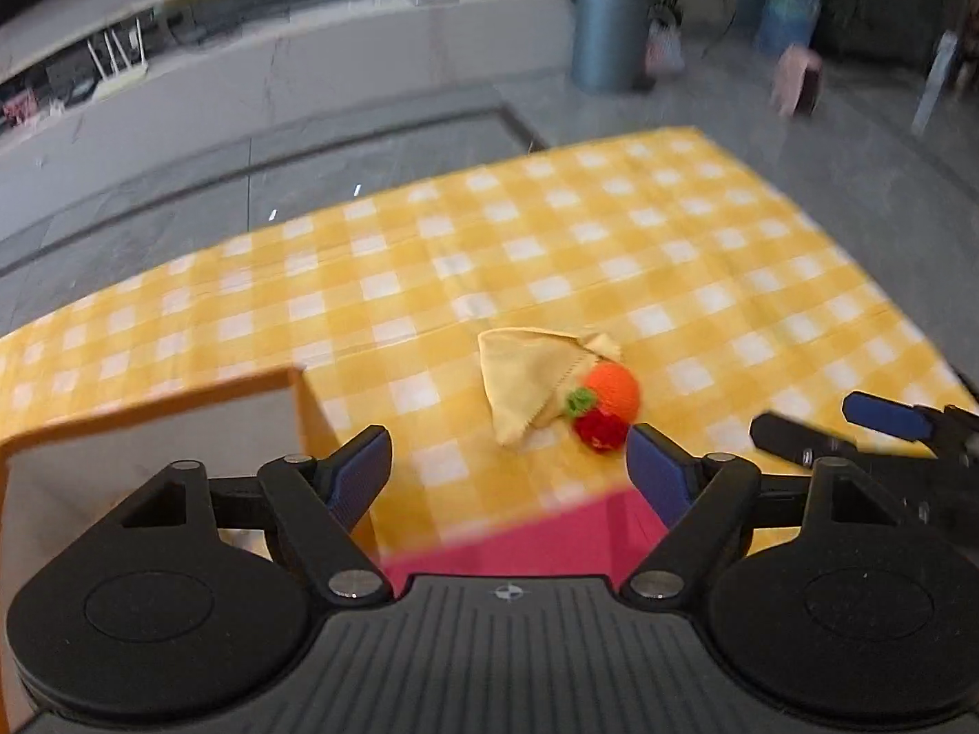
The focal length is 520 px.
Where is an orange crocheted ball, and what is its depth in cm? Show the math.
Pixel: (614, 384)
Edge pixels: (593, 368), (638, 413)
Apparent span = √((638 − 593)² + (413 − 368)²) = 64 px
Physical span ≈ 3.8 cm
Depth = focal length × physical span ÷ apparent span = 520 × 3.8 ÷ 64 = 30.9 cm
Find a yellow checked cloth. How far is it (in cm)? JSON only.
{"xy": [649, 241], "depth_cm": 42.0}
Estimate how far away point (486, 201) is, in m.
0.458
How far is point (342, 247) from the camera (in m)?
0.419
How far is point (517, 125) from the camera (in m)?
1.314
